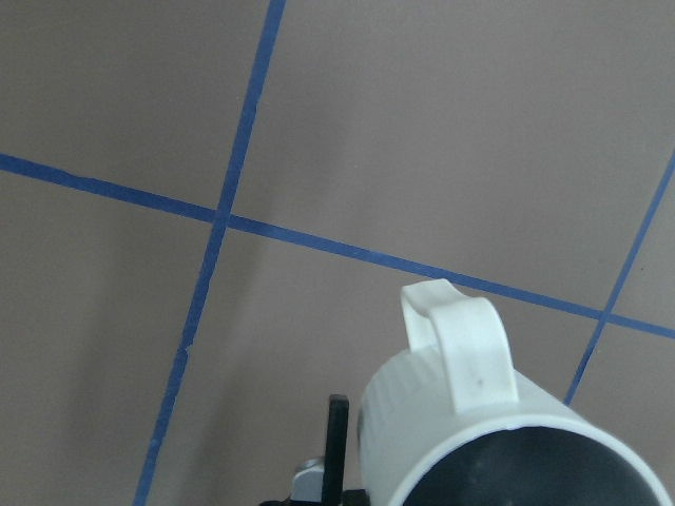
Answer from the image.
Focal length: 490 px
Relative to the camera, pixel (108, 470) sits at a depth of 0.37m.
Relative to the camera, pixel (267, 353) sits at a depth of 0.39m.
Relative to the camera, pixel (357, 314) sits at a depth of 0.41m.
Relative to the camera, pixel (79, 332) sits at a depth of 0.34m.
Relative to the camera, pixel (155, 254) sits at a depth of 0.34m.
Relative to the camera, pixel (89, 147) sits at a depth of 0.31m.
